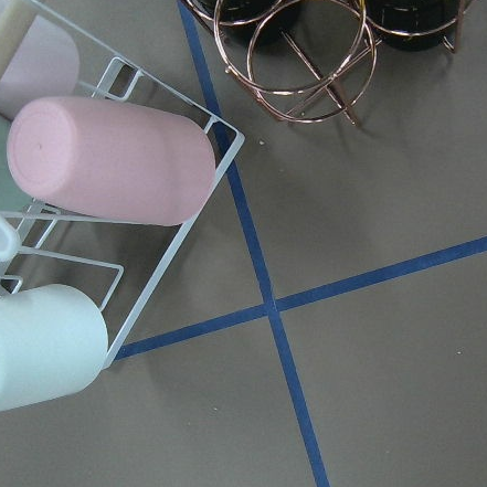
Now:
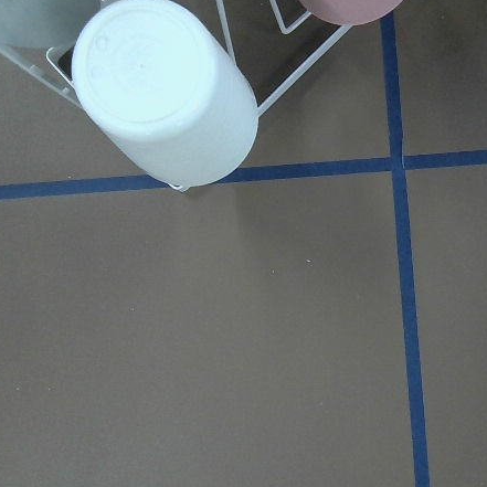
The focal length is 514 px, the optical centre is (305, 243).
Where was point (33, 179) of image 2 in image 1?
hidden
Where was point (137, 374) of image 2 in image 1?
out of view
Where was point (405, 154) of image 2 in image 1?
[276, 297]
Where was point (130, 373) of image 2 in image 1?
out of view
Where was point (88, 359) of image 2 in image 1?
out of view
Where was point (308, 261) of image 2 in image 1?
[215, 408]
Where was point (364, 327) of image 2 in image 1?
[274, 460]
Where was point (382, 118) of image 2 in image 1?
[250, 271]
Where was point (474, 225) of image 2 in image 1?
[350, 350]
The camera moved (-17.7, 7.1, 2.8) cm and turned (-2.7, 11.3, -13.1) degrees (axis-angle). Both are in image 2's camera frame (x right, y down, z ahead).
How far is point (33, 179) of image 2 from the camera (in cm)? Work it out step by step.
In image 1: hidden, so can't triangulate
Depth ≈ 36.0 cm
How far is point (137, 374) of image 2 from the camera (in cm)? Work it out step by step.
In image 1: out of view, so can't triangulate
Depth ≈ 35.7 cm
